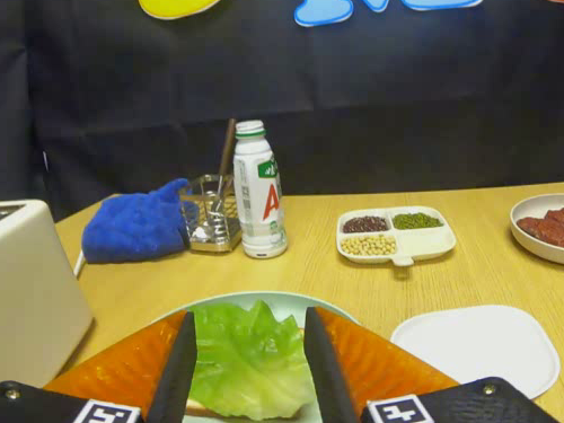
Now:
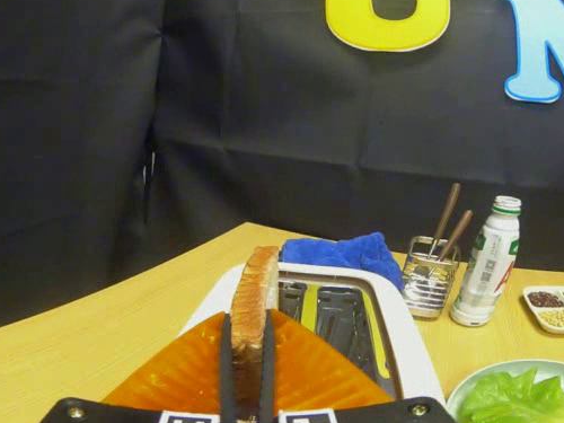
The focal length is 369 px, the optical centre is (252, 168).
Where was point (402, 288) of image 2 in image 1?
[194, 226]
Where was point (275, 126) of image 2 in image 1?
[116, 105]
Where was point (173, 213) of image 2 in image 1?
[64, 200]
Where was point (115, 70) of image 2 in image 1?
out of view
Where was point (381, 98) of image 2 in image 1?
[189, 59]
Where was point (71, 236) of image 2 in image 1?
out of view
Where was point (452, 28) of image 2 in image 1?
out of view
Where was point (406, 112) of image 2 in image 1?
[211, 66]
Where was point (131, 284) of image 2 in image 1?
out of view
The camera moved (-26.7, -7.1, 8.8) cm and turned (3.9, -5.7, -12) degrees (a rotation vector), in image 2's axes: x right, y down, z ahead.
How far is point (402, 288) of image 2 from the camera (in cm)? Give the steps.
In image 1: (194, 226)
Lens distortion: too large to triangulate
Depth ≈ 44.4 cm
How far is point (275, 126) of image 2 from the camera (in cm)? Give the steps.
In image 1: (116, 105)
Lens distortion: too large to triangulate
Depth ≈ 82.3 cm
